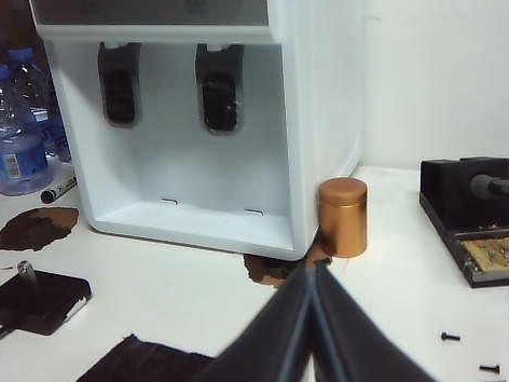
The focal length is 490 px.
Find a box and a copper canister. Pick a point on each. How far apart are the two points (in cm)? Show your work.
Box: pixel (36, 300), depth ≈ 39.6 cm
Copper canister: pixel (341, 216), depth ≈ 45.2 cm
Gap in the image plane ≈ 25.7 cm
Depth gap = 45.2 - 39.6 = 5.6 cm
Straight-line distance = √(gap in the image plane² + depth gap²) = √(25.7² + 5.6²) = 26.3 cm
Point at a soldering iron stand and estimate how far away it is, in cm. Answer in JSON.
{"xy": [483, 224], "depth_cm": 47.8}
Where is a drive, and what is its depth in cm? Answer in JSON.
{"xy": [23, 270], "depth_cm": 40.6}
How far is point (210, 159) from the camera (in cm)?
49.5
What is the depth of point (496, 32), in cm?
56.3
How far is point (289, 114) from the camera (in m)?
0.399
